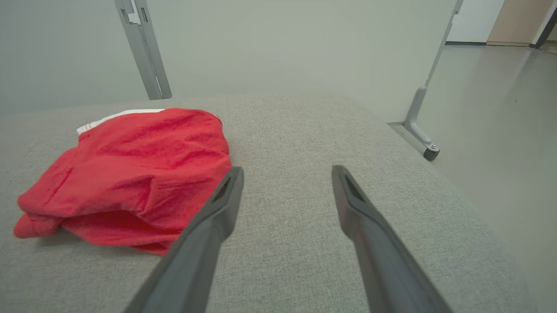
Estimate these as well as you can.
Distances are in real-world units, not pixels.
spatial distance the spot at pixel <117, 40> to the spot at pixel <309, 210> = 70.5cm
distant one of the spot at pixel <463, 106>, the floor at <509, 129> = the spot at pixel <463, 106>
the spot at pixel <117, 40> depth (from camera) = 59.0cm
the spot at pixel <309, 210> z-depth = 23.0cm
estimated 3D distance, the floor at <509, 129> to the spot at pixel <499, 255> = 207.8cm
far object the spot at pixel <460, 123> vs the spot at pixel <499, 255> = the spot at pixel <460, 123>
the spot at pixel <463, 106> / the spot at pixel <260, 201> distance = 240.9cm
